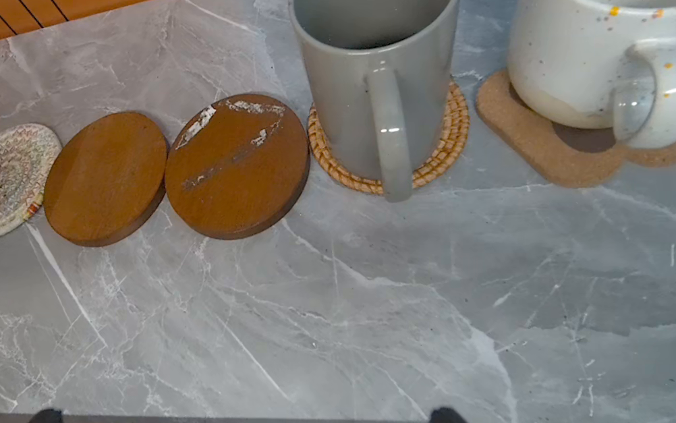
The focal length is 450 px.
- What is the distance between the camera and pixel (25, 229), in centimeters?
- 33.1 centimeters
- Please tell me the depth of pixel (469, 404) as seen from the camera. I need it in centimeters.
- 25.5 centimeters
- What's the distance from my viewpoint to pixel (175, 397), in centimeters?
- 26.9 centimeters
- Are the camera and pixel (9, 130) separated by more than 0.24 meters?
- yes
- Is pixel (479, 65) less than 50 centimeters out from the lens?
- yes
